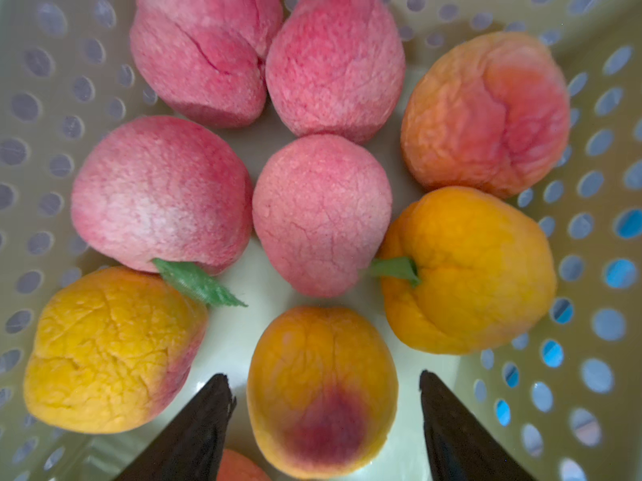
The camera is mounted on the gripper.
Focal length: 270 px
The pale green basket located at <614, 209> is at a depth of 85 mm.
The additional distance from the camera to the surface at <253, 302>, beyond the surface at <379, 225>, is 52 mm.
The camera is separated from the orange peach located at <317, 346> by 103 mm.
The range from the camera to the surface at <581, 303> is 89 mm.
